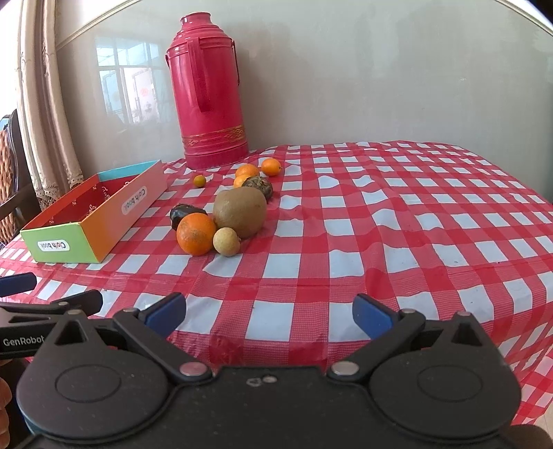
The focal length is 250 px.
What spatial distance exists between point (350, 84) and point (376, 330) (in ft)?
2.026

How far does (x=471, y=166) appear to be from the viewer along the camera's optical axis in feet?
1.311

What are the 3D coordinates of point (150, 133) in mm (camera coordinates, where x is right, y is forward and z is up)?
(-348, 646, 293)

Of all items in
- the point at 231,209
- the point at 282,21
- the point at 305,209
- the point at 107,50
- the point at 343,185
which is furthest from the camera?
the point at 107,50

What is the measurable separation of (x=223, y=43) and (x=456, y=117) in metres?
0.627

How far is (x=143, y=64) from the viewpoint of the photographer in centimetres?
53.8

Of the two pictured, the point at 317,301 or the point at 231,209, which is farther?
the point at 231,209

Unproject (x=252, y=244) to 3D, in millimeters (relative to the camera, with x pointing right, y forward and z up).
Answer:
(-18, 262, -10)

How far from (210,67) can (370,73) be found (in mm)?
383

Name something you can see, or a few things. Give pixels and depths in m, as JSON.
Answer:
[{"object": "small pale longan", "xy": [226, 241], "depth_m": 0.236}, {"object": "brown kiwi", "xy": [239, 213], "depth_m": 0.252}, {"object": "lone kumquat", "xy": [199, 181], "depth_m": 0.426}, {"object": "tall red thermos", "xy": [207, 93], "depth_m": 0.444}]

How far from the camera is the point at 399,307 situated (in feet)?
0.535

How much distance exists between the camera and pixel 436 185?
336mm

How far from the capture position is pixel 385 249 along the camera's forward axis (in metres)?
0.219

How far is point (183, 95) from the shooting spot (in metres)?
0.455

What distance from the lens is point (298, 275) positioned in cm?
21.3

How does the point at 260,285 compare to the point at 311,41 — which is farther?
the point at 311,41

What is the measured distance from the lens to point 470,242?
0.208m

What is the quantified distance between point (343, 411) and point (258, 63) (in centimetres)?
67.2
